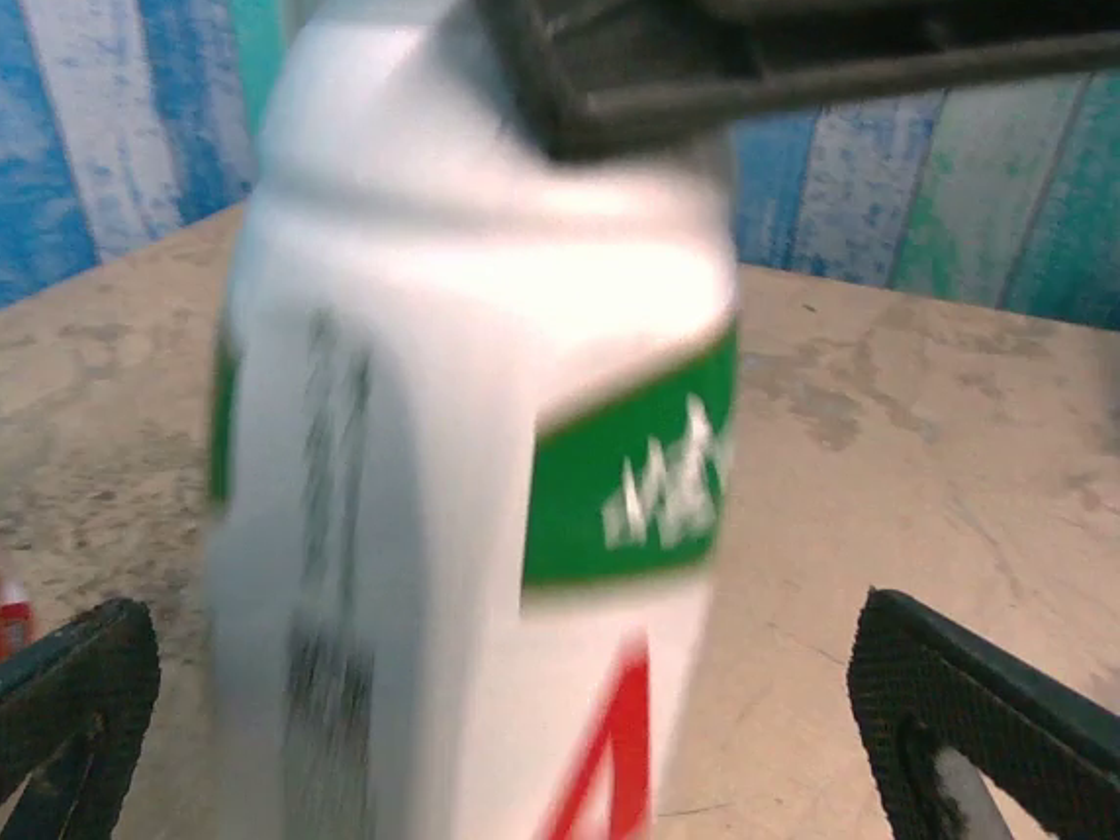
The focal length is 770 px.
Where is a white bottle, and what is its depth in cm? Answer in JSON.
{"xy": [478, 351], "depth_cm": 6.1}
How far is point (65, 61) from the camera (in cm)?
55.0
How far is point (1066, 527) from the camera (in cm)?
34.9
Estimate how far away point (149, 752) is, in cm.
25.4
